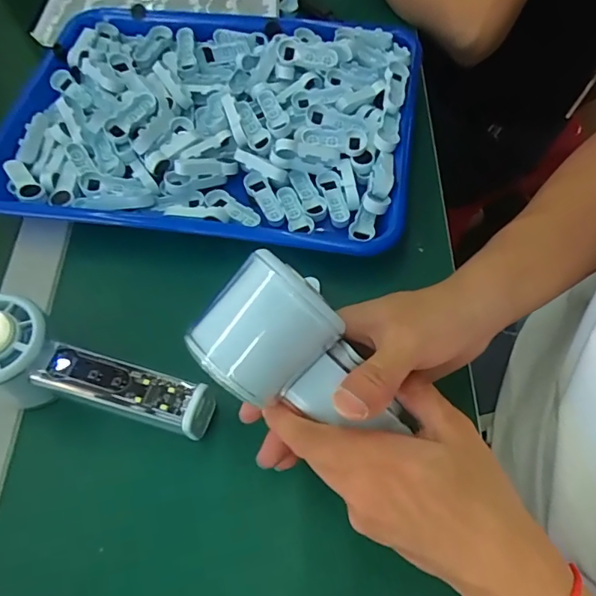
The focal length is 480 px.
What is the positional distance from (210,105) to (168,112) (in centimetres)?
4.4

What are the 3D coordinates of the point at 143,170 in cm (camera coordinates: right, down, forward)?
(-12.0, -9.9, 39.8)

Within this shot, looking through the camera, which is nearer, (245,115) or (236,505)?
(236,505)

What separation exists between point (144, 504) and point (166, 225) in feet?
0.62

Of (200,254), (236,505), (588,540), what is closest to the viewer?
(588,540)

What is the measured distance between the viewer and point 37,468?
30.9 centimetres

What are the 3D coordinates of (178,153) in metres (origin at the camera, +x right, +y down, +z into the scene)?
(-0.092, -0.112, 0.397)

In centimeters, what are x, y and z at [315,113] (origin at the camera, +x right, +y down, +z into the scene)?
(1.5, -14.8, 40.2)

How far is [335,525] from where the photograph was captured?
0.28 meters

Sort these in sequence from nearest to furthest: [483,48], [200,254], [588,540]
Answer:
[588,540] < [200,254] < [483,48]

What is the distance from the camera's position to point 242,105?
41.5cm

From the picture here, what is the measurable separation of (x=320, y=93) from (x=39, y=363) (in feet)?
0.97

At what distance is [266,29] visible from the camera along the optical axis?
46.5cm

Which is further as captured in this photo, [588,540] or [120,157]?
[120,157]

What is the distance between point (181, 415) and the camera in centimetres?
27.9

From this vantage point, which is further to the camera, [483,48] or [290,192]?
[483,48]

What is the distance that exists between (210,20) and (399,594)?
0.49 meters

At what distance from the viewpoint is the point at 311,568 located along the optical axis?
0.27 meters

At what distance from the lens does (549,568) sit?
195 millimetres

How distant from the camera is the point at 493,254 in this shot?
26.6 centimetres

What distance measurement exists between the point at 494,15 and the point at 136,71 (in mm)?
334

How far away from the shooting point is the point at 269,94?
423mm

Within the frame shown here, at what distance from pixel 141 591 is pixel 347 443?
0.15m
